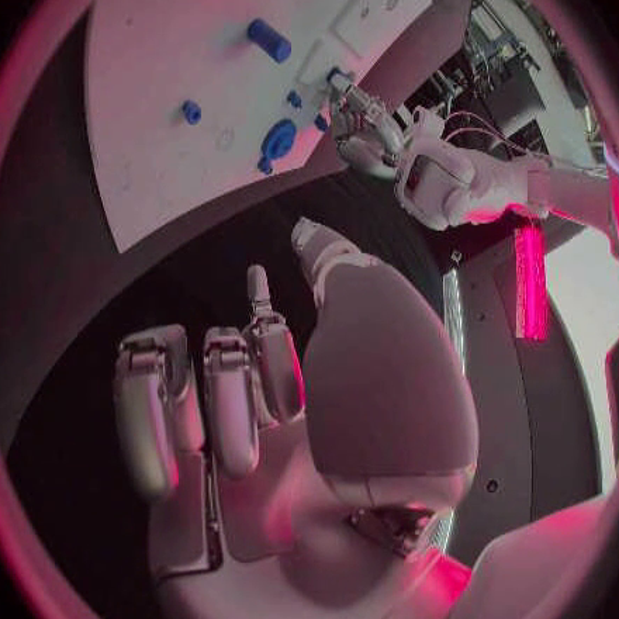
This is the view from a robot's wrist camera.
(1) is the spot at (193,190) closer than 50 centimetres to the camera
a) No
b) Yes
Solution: b) Yes
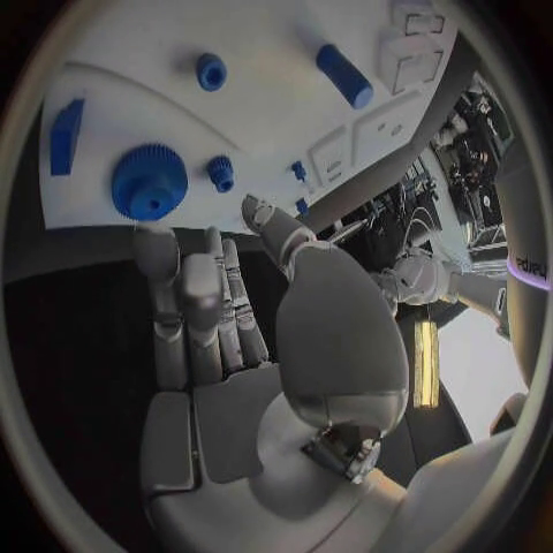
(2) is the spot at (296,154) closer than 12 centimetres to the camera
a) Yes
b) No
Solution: b) No
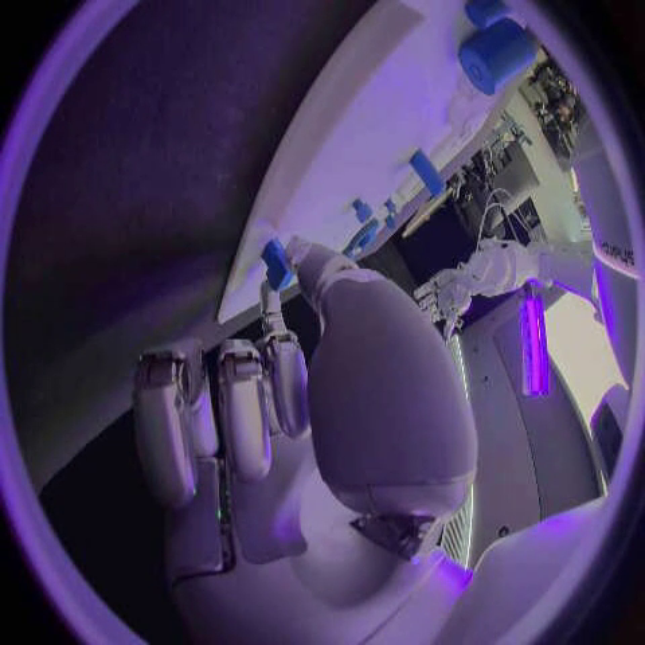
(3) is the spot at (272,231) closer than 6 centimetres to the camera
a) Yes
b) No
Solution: b) No
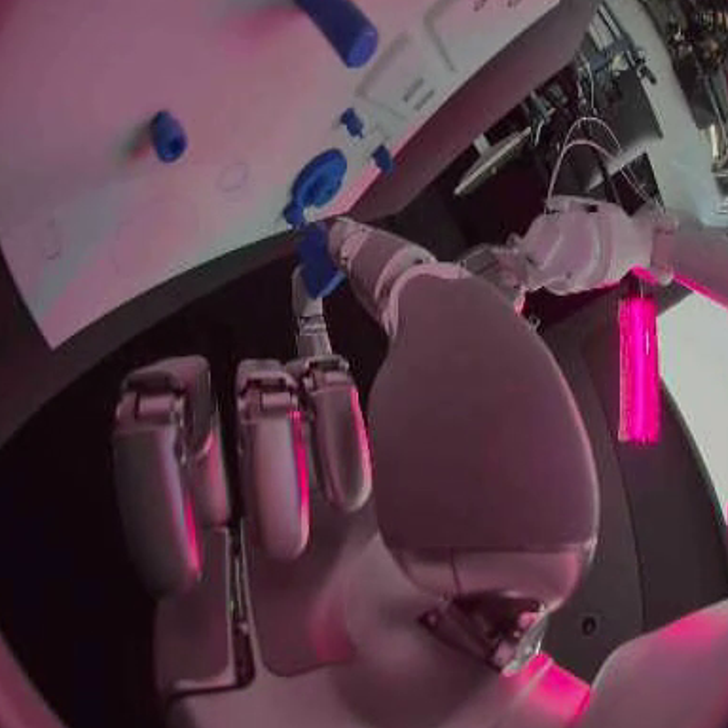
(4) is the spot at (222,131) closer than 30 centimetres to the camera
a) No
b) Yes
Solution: b) Yes
